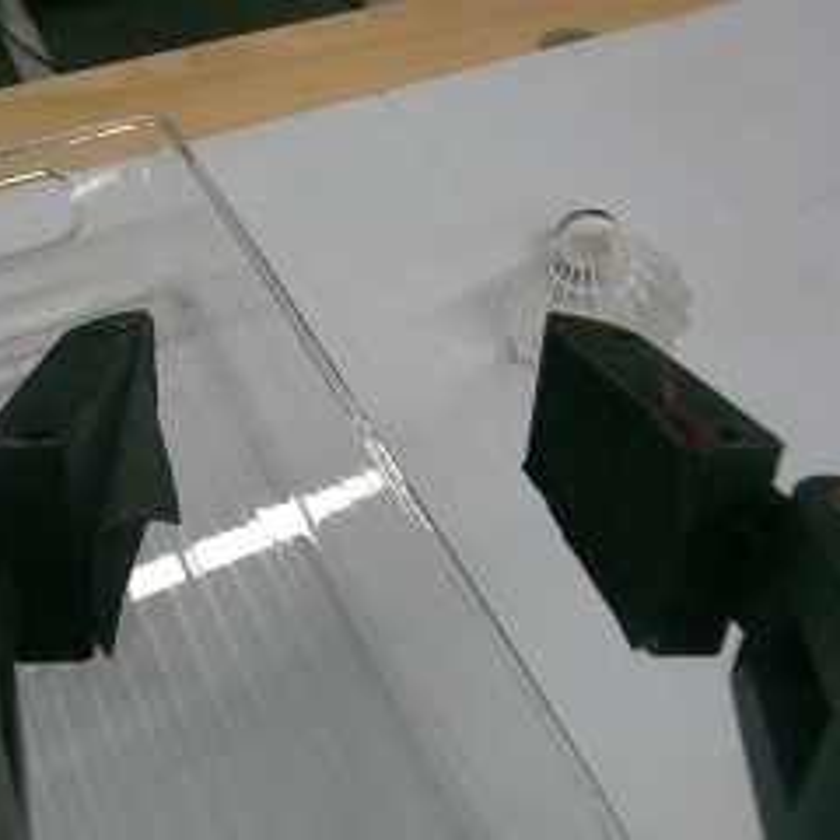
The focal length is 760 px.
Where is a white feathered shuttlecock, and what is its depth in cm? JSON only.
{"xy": [603, 278], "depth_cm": 31.2}
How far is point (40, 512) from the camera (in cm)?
7.7
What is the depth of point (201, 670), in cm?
22.5
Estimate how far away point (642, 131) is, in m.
0.382
